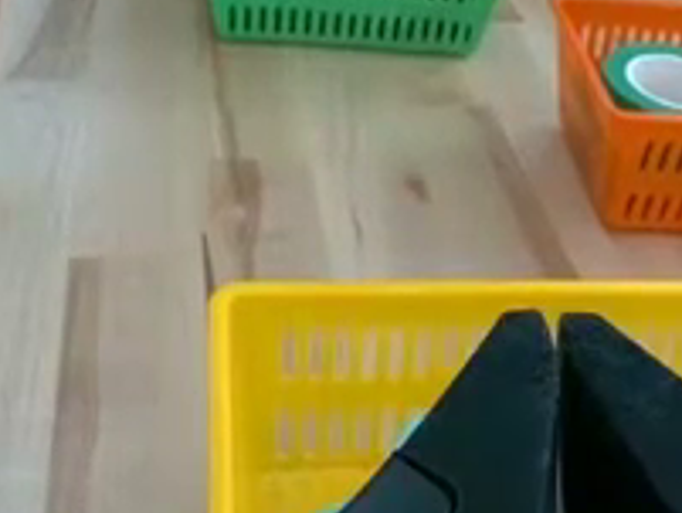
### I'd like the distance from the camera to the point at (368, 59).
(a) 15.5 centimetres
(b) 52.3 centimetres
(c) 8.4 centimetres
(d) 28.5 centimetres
b

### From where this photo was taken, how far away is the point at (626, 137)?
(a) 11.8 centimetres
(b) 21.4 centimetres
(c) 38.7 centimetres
c

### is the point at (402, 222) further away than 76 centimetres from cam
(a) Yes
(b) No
b

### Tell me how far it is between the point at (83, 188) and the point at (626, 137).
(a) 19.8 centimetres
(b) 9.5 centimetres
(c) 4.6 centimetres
a

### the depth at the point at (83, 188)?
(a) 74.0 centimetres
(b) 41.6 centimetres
b

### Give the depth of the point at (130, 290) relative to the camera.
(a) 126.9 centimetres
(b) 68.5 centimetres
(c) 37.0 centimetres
c

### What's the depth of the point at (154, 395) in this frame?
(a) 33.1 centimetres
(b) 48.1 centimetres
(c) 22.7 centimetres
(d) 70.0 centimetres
a

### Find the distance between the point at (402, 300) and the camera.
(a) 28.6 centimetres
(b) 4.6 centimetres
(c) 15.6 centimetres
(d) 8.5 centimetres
a

